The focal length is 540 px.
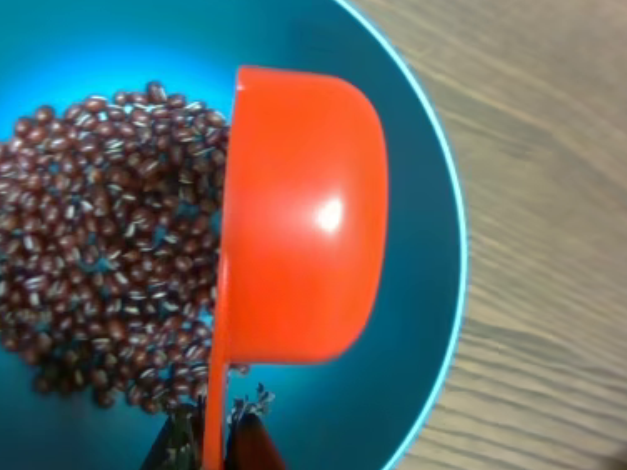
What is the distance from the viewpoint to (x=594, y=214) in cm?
31.1

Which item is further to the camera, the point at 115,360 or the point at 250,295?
the point at 115,360

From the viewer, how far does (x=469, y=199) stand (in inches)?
11.19

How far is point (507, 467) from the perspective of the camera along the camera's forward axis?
0.941 feet

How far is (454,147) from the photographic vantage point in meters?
0.28

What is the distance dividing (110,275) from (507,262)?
0.662ft

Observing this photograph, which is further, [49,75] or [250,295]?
[49,75]

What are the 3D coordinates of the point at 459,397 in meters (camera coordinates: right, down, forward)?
(0.070, 0.080, 0.278)

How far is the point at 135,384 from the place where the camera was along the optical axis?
17.7 cm

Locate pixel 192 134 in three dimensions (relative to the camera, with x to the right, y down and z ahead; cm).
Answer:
(-4.2, -3.5, 18.4)

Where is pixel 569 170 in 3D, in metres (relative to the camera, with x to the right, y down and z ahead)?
(0.131, -0.034, 0.307)

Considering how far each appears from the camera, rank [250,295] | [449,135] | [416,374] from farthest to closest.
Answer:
1. [449,135]
2. [416,374]
3. [250,295]

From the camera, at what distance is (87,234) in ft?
0.55

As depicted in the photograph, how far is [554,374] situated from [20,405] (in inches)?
10.06

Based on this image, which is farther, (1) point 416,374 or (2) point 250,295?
(1) point 416,374

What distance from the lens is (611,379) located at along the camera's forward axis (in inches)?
12.26

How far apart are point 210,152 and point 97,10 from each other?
0.190ft

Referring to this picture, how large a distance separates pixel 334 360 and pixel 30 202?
0.11 meters

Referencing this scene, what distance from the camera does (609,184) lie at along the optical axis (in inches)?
12.43

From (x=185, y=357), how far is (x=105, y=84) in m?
0.10

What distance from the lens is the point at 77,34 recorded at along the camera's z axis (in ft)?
0.51

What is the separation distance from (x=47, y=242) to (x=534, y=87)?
0.831 ft

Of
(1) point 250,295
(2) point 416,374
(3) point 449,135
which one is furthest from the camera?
(3) point 449,135
